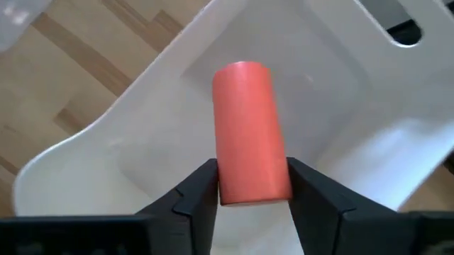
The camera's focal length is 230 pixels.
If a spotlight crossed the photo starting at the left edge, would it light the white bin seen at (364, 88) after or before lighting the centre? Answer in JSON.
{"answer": "after"}
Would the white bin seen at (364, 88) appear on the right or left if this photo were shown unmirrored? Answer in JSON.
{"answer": "right"}
